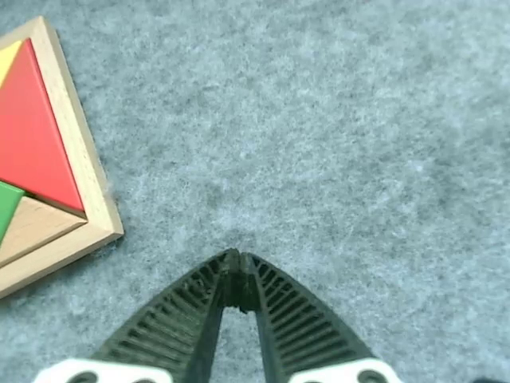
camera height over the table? 5.5 inches
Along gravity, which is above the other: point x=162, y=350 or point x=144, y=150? Point x=162, y=350
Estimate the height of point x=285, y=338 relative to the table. 1.9 inches
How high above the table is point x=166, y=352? 2.3 inches
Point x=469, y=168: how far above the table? 0.0 inches
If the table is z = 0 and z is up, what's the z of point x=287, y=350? 2.0 inches
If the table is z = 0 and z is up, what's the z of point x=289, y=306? 1.5 inches
